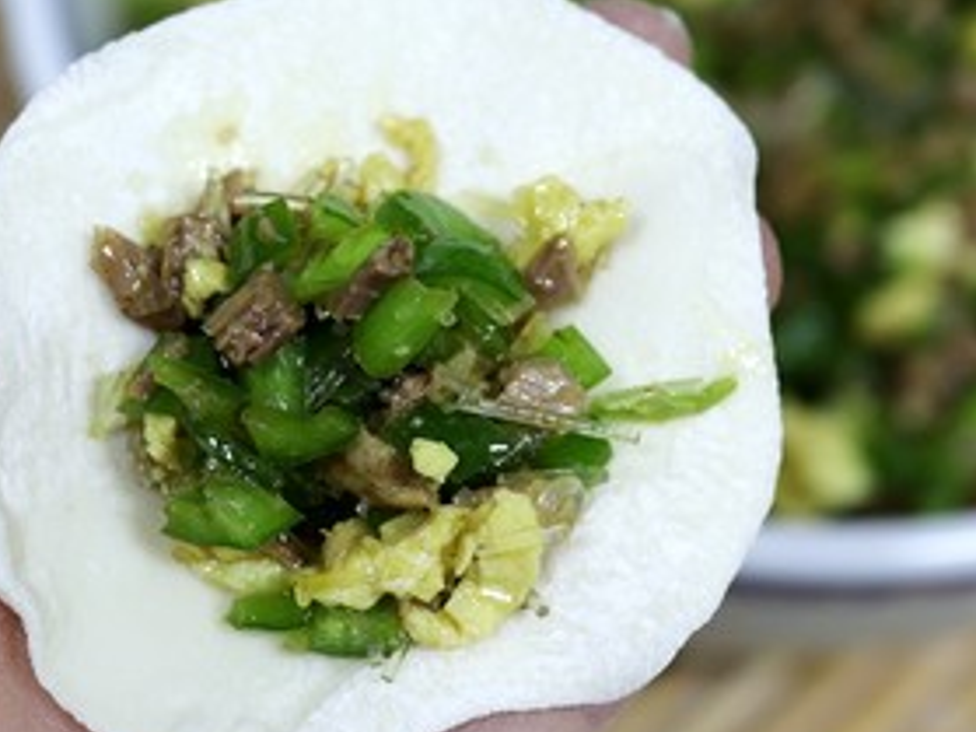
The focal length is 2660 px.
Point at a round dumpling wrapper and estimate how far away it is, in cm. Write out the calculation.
Location: (285, 127)
Edge pixels: (61, 702), (641, 43)
Span in the image = √((641 - 61)² + (702 - 43)²) = 878 px
Real span ≈ 8.8 cm
Depth = focal length × real span / span in the image = 2660 × 8.8 / 878 = 26.7 cm
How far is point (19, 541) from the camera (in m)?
0.260
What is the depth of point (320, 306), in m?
0.255
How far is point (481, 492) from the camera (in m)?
0.253
